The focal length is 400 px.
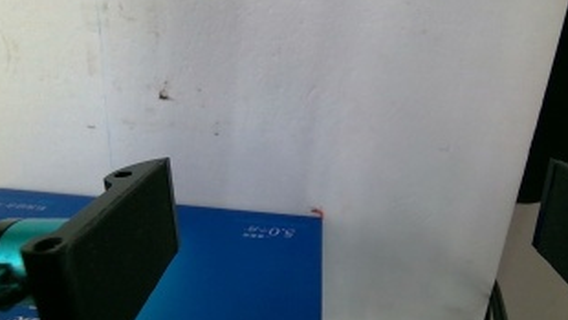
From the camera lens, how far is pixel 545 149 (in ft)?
1.17

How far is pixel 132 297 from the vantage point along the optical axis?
0.267 feet

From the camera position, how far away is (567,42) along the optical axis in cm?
34.4

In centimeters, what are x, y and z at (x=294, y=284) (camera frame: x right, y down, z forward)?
(0.6, 6.8, 21.6)

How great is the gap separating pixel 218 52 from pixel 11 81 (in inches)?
5.64

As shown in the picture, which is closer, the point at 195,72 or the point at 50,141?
the point at 195,72

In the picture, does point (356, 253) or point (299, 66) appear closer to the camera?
point (299, 66)

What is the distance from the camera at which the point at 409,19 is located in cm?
24.9

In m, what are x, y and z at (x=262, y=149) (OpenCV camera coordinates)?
(-0.014, -0.008, 0.284)

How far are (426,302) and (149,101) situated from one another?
26.1cm

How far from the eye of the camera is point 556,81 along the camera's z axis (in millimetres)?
345

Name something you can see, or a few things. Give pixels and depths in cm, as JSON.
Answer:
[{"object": "white sheet", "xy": [345, 85], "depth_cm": 26.5}, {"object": "blue box", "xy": [228, 304], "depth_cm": 19.8}]

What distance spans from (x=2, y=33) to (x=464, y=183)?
329 millimetres

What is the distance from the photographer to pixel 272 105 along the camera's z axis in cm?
27.4

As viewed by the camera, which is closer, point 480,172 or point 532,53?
point 532,53

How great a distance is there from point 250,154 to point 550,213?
0.22m

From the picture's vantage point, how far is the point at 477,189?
0.28 meters

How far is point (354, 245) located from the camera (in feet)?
0.99
